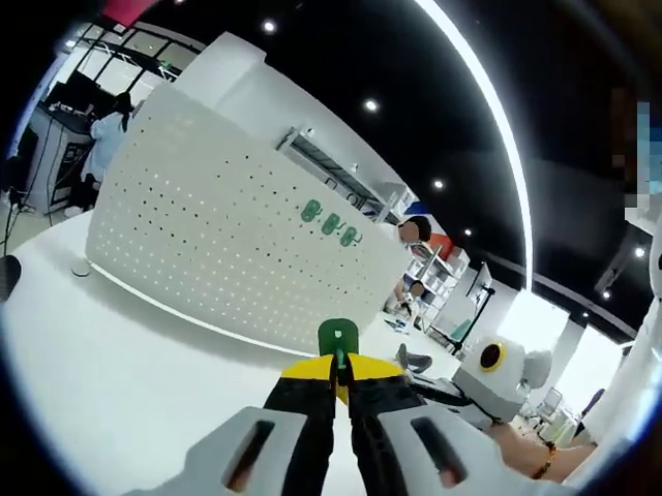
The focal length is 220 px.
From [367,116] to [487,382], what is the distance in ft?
10.813

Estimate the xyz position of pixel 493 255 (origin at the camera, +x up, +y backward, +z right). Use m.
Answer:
(-0.066, -4.286, 3.804)

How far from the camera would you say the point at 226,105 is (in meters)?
1.976

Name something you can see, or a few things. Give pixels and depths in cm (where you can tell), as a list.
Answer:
- white perforated mounting plate (228, 238): 35.3 cm
- person (107, 132)
- white table (114, 362)

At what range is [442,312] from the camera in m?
4.634

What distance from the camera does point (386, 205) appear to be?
2740 mm

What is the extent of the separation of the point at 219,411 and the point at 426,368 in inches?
32.76

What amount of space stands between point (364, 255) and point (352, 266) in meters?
0.037

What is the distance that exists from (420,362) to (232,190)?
94.7 cm

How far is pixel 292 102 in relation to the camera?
7.717 feet

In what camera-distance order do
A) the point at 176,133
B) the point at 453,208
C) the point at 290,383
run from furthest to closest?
1. the point at 453,208
2. the point at 176,133
3. the point at 290,383

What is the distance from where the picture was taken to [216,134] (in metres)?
0.284

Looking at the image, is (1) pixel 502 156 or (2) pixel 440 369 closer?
(2) pixel 440 369

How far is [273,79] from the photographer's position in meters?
2.106

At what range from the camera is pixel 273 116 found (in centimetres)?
231.1

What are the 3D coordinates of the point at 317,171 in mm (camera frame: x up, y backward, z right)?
(1113, -2815, -263)

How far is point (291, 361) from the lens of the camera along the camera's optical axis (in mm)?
463

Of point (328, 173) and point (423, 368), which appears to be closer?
point (423, 368)
